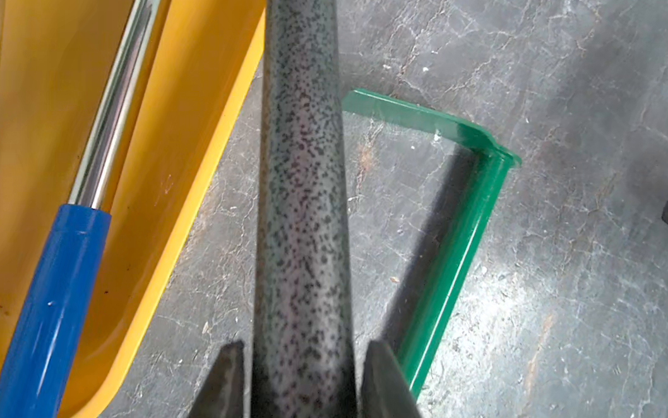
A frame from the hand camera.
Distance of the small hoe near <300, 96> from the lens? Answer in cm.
9.9
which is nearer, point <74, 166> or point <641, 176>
point <74, 166>
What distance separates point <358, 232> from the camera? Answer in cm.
30.4
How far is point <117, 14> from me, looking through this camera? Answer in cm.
26.8
